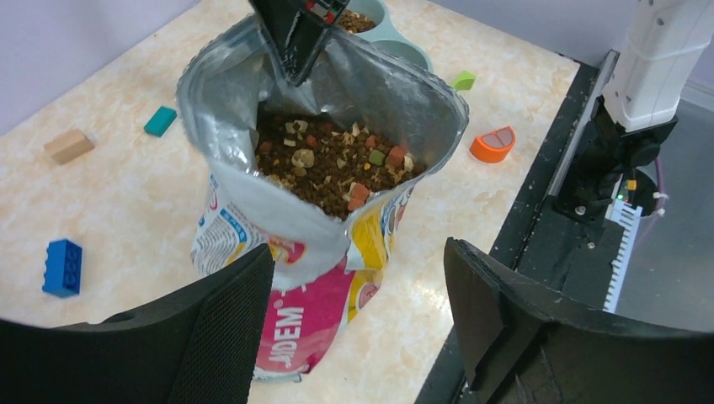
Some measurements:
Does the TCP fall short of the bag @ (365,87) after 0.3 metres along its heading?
no
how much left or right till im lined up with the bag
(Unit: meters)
0.002 right
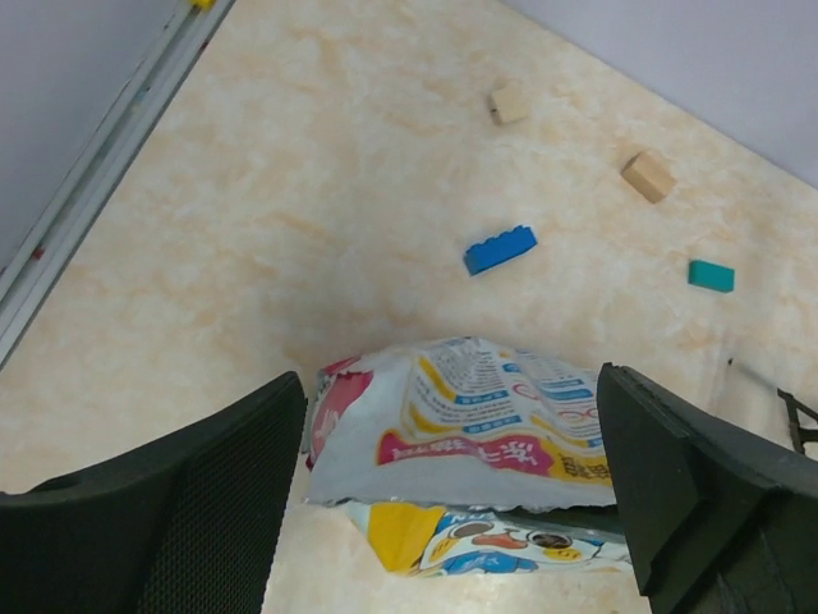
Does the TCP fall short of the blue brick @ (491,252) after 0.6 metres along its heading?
no
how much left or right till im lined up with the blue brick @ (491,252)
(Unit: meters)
0.031 right
